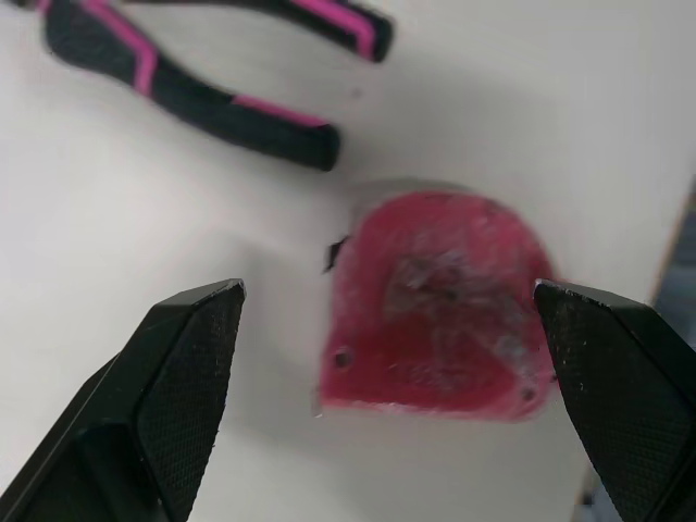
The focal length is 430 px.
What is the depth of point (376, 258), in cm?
10.0
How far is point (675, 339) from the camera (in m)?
0.067
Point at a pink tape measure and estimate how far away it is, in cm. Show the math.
Position in the image: (436, 303)
Endpoints: (433, 412), (452, 191)
Span in the image = √((452 - 433)² + (412 - 191)²) = 222 px
Physical span ≈ 5.3 cm
Depth = focal length · physical span / span in the image = 430 · 5.3 / 222 = 10.3 cm
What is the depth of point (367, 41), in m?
0.124
